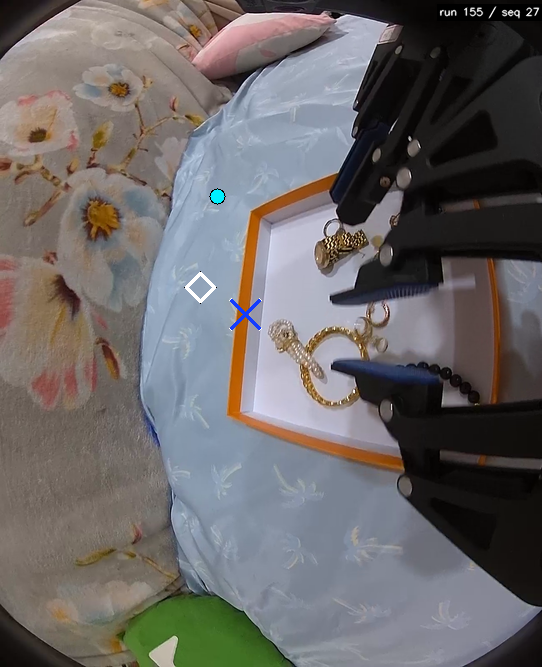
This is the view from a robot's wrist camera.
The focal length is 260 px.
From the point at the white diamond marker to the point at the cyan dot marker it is 13.8cm.
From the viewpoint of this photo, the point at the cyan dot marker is 31.6cm away.
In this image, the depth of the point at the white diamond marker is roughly 29.6cm.
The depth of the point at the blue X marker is 23.8cm.
